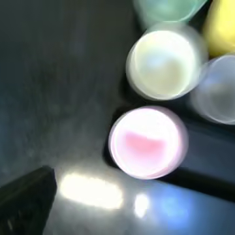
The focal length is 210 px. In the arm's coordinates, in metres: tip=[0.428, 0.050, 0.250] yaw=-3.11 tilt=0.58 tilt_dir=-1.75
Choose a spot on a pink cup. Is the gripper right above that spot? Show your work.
Pink cup: pixel (147, 142)
Spot straight below the gripper: (133, 160)
Gap right in the picture: about 0.016 m
Gap up in the picture: about 0.023 m
Picture right, in the arm's axes = (cos(yaw), sin(yaw)) = (cos(-3.11), sin(-3.11)) = (-1.000, -0.032)
Picture up, in the arm's axes = (-sin(yaw), cos(yaw)) = (0.032, -1.000)
Move = gap right * picture right + gap up * picture up = 0.016 * (-1.000, -0.032) + 0.023 * (0.032, -1.000) = (-0.015, -0.024) m
Target = tip + move = (0.428, 0.050) + (-0.015, -0.024) = (0.413, 0.026) m
Distance to move = sqrt((-0.015)^2 + (-0.024)^2) = 0.028 m
Lined up (within 0.02 m)? 0.028 >= 0.02, so no
